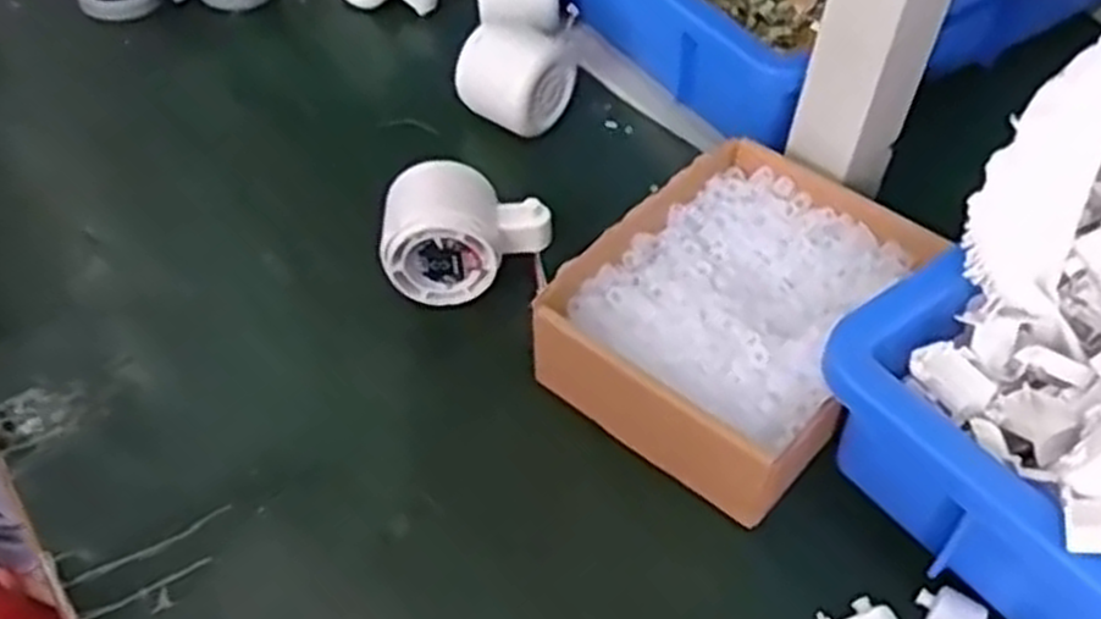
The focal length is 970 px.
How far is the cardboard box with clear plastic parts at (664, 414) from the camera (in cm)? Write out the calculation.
Edge pixels: (818, 173), (629, 450)
Real size: about 16.2 cm
Size in pixels = sqrt((818 - 629)^2 + (450 - 173)^2) = 335 px
Depth = focal length * real size / size in pixels = 970 * 16.2 / 335 = 46.9 cm
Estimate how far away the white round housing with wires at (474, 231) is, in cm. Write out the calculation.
Edge pixels: (380, 232), (552, 232)
Real size: about 8.8 cm
Size in pixels = 552 - 380 = 172 px
Depth = focal length * real size / size in pixels = 970 * 8.8 / 172 = 49.6 cm
